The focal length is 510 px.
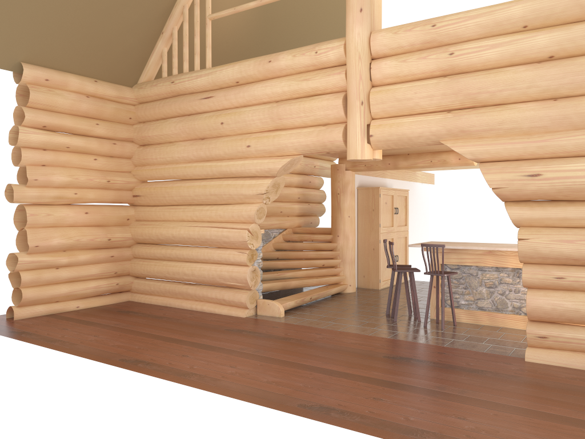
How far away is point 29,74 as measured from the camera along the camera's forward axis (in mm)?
8622

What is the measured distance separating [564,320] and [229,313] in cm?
524

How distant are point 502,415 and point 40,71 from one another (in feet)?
28.6

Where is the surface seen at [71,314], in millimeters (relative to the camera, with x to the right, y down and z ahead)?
(-3966, 1698, 9099)

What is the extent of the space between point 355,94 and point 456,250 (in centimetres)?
308

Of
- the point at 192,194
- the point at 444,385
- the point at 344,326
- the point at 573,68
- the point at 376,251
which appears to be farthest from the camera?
the point at 376,251

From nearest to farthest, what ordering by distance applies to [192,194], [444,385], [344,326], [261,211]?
[444,385] → [344,326] → [261,211] → [192,194]

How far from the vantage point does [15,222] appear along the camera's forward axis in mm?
9002

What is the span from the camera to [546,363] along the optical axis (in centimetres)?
604

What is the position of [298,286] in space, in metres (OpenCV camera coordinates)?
(0.12, 1.36, 10.28)

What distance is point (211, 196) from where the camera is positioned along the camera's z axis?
9316mm

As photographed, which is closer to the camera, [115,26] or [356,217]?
[115,26]

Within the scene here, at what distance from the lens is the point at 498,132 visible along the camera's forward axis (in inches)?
254

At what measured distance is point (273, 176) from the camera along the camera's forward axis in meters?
8.65

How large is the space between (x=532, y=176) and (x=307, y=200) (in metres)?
6.92

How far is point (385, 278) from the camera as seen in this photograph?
481 inches

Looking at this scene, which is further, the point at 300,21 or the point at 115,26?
the point at 300,21

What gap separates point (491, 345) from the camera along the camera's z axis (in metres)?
6.89

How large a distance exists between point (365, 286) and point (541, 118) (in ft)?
22.0

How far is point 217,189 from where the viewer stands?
918 centimetres

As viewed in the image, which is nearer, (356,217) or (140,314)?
(140,314)

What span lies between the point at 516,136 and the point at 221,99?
5.06 m

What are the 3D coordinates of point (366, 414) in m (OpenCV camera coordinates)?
(0.67, 1.75, 4.56)
